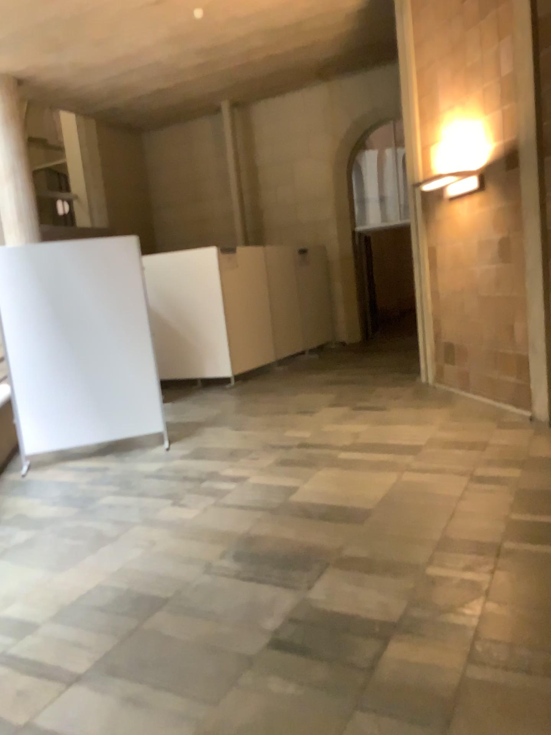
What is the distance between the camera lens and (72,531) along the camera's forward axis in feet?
12.4

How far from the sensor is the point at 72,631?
8.65ft

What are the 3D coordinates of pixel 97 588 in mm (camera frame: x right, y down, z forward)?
(-894, 1114, 2994)

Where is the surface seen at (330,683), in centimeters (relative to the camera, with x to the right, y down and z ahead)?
(19, 114, 214)

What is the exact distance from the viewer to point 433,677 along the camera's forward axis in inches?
83.3

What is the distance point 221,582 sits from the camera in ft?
9.60

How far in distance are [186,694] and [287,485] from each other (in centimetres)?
208

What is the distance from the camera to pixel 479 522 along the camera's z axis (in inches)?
130

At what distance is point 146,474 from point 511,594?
2992 mm

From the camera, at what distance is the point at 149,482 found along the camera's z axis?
454cm

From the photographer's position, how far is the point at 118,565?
3.22 metres

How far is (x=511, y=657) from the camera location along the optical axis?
2.19 metres

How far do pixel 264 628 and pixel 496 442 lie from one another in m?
2.75

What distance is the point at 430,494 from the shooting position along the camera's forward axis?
3781mm

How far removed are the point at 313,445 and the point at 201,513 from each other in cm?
140

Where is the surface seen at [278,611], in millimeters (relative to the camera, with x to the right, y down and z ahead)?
(8, 1078, 2625)
